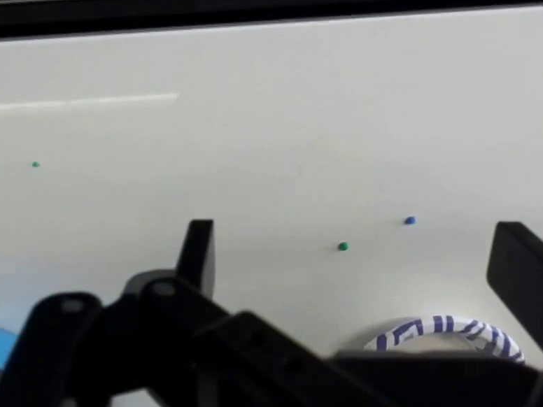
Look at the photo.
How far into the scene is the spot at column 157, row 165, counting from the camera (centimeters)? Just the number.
35.0
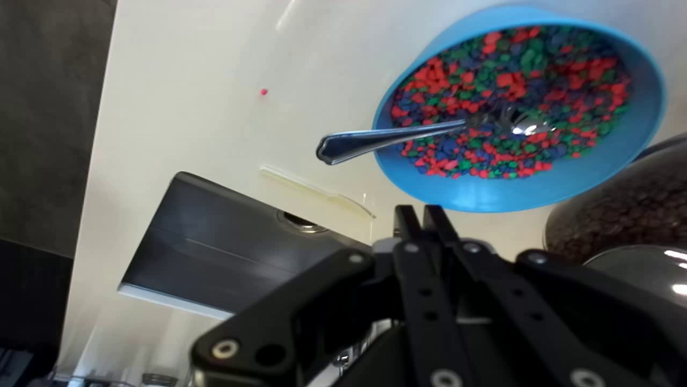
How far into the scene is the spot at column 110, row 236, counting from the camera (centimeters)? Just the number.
62.1
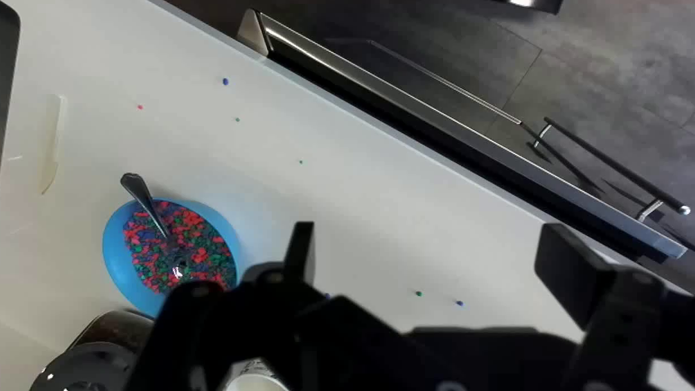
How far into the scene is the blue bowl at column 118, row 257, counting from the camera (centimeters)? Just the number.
52.4
